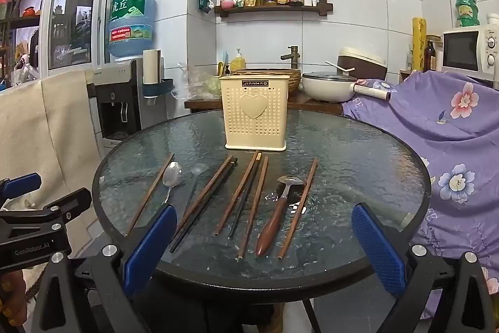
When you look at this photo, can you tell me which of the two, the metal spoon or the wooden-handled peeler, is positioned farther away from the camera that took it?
The metal spoon.
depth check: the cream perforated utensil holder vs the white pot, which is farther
The white pot.
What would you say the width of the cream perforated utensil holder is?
131 mm.
